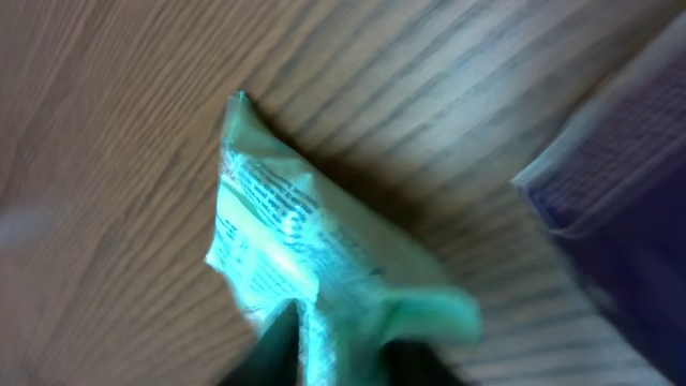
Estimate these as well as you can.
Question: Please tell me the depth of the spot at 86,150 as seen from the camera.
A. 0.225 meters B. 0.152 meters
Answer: A

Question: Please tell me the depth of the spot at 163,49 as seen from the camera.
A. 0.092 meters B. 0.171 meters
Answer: B

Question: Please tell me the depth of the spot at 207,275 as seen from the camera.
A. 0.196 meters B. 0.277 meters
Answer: A

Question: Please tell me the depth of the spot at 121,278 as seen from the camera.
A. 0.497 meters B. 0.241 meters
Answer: B

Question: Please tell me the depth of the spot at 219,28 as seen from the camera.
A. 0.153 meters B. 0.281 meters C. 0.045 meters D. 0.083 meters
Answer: A

